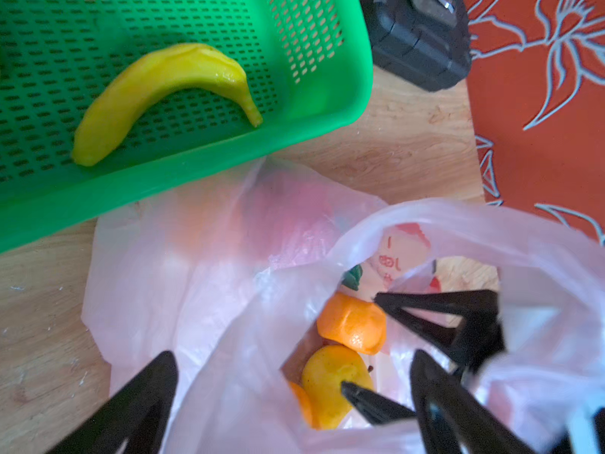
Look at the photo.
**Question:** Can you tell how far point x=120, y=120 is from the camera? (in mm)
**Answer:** Around 177 millimeters

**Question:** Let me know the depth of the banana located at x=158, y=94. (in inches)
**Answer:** Around 7.5 inches

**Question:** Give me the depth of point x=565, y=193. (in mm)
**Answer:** Around 560 millimeters

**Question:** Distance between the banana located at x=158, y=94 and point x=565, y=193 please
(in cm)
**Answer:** Around 76.3 centimeters

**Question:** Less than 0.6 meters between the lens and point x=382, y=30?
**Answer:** Yes

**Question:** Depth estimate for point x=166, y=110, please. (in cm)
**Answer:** Around 22.0 centimeters

